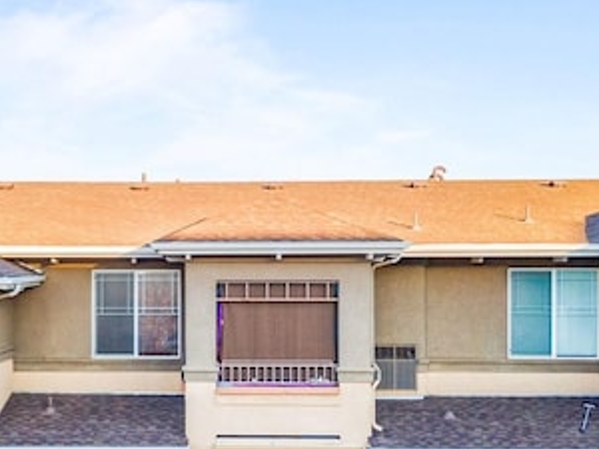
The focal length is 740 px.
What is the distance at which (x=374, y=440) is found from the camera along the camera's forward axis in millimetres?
11250

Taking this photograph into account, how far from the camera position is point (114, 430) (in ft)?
36.6

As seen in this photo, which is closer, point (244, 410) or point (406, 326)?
point (244, 410)

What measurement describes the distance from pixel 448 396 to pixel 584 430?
2356mm

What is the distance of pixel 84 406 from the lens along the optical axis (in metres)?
12.1

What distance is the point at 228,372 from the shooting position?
11.5 metres

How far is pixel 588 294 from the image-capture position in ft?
44.4

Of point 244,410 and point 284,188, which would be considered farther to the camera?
point 284,188

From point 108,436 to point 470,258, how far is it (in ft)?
22.6

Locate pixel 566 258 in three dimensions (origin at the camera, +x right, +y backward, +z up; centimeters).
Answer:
(457, -1319, -63)

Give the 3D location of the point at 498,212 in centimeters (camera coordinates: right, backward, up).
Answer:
(381, -1479, 19)

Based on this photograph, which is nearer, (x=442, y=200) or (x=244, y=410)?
(x=244, y=410)

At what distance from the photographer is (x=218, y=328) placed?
11717mm

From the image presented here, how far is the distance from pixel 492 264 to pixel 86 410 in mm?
7556

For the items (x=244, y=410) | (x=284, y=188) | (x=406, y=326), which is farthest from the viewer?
(x=284, y=188)

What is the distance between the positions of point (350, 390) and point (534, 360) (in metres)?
3.92

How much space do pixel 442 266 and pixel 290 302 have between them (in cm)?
336

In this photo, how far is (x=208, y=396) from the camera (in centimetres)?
1120

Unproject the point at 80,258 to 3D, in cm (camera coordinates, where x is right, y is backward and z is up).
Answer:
(-387, -1280, -60)

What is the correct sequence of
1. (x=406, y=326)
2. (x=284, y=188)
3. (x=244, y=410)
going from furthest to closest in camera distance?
(x=284, y=188) > (x=406, y=326) > (x=244, y=410)

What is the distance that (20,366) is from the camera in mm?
12661

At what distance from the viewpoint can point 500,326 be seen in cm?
1348

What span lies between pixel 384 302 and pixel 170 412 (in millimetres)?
4294
